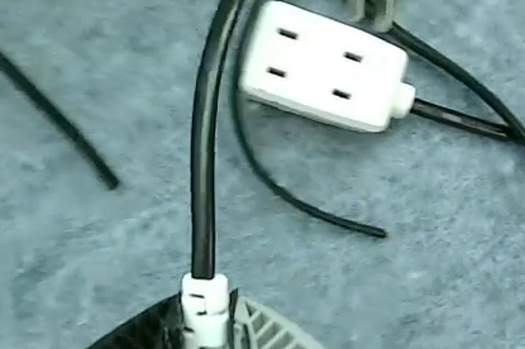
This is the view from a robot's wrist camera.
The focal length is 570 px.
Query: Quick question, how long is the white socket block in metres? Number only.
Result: 0.058
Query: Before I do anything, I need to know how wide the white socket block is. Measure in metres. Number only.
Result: 0.031
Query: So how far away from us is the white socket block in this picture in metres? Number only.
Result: 0.182
